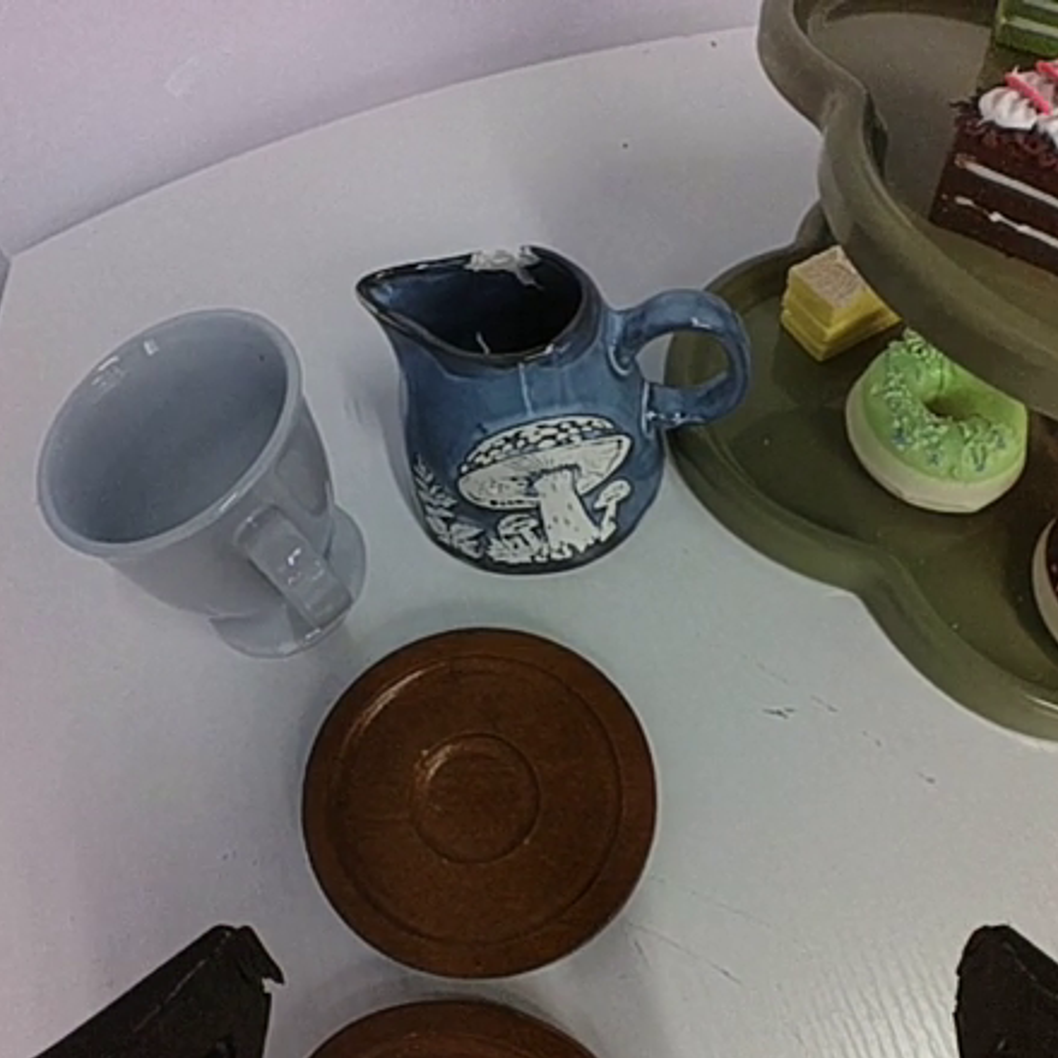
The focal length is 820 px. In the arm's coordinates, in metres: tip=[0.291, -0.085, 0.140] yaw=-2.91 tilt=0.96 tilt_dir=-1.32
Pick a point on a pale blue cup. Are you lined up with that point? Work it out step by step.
Pale blue cup: pixel (183, 474)
Where the gripper would land if lowered straight down: (633, 988)
Error right in the picture ≈ -0.144 m
Error up in the picture ≈ 0.144 m
Picture right, in the arm's axes = (cos(yaw), sin(yaw)) = (cos(-2.91), sin(-2.91)) = (-0.973, -0.230)
Picture up, in the arm's axes = (-sin(yaw), cos(yaw)) = (0.230, -0.973)
Move = error right × picture right + error up × picture up = -0.144 × (-0.973, -0.230) + 0.144 × (0.230, -0.973) = (0.173, -0.107) m
New position = tip + move = (0.291, -0.085) + (0.173, -0.107) = (0.464, -0.192) m
Length of the move = √(0.173² + (-0.107)²) = 0.203 m
Lined up (within 0.02 m)? 0.203 ≥ 0.02, so no
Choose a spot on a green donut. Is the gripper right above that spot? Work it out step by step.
Green donut: pixel (936, 434)
Where the gripper would land if lowered straight down: (633, 988)
Error right in the picture ≈ 0.103 m
Error up in the picture ≈ 0.165 m
Picture right, in the arm's axes = (cos(yaw), sin(yaw)) = (cos(-2.91), sin(-2.91)) = (-0.973, -0.230)
Picture up, in the arm's axes = (-sin(yaw), cos(yaw)) = (0.230, -0.973)
Move = error right × picture right + error up × picture up = 0.103 × (-0.973, -0.230) + 0.165 × (0.230, -0.973) = (-0.062, -0.184) m
New position = tip + move = (0.291, -0.085) + (-0.062, -0.184) = (0.229, -0.269) m
Length of the move = √((-0.062)² + (-0.184)²) = 0.194 m
Lined up (within 0.02 m)? 0.194 ≥ 0.02, so no
